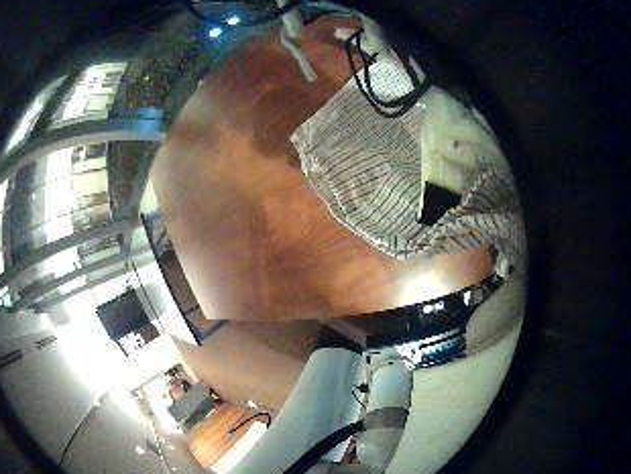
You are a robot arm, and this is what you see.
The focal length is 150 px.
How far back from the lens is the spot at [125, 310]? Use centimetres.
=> 156.2 centimetres from the camera.
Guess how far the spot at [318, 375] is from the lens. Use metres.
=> Close to 0.765 metres.
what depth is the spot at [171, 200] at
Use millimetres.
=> The depth is 316 millimetres.
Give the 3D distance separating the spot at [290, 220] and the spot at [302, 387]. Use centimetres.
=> roughly 105.8 centimetres
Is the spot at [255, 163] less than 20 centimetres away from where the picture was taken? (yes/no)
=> no
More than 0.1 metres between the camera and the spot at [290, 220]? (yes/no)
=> yes
